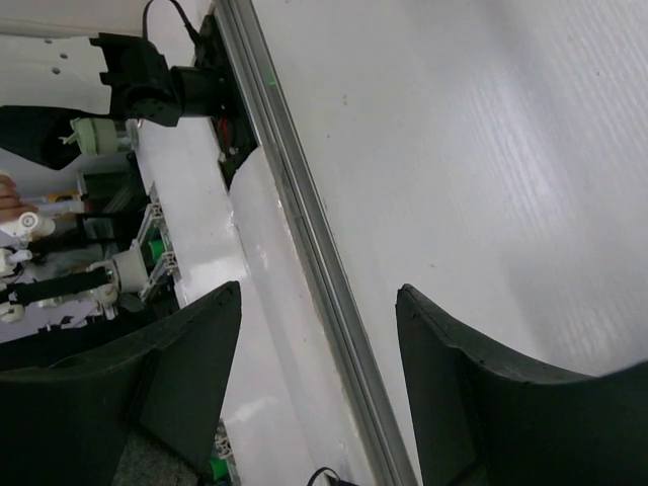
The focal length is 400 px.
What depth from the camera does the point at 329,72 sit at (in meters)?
0.360

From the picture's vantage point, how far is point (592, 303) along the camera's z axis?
0.219 metres

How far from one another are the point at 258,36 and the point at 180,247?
1.706ft

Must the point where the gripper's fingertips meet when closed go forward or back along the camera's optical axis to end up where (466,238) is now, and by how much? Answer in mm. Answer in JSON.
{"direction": "forward", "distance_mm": 129}

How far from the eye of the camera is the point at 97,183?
199.0 cm

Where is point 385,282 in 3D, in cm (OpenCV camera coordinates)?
(4.6, 3.8, 35.3)

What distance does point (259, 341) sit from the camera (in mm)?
594

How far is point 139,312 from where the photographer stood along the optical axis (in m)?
1.018

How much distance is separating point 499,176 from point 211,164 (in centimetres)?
48.1

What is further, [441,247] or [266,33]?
[266,33]

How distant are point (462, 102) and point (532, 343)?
163 millimetres

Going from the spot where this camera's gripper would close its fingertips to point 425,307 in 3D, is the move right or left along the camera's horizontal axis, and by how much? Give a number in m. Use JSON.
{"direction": "right", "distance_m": 0.033}

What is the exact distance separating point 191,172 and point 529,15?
598 mm

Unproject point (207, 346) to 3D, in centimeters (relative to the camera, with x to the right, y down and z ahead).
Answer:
(-3.5, 2.9, 10.9)

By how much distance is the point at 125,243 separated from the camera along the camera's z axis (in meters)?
1.981

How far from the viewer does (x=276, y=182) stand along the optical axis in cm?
45.7

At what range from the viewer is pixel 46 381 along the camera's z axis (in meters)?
0.054

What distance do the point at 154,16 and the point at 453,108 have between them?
2.208ft

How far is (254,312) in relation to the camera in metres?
0.589

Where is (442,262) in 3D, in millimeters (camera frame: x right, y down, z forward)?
(82, 17, 298)

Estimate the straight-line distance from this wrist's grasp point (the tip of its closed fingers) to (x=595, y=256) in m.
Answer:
0.163

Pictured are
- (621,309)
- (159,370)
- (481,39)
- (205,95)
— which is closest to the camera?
(159,370)

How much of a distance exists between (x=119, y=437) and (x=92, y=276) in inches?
39.61

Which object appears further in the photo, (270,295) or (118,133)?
(118,133)

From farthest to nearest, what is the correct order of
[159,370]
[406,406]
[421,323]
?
[406,406]
[421,323]
[159,370]

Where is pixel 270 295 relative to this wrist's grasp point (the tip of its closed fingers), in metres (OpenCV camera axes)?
(-0.076, 0.054, 0.378)

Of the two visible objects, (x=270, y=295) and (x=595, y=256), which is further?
(x=270, y=295)
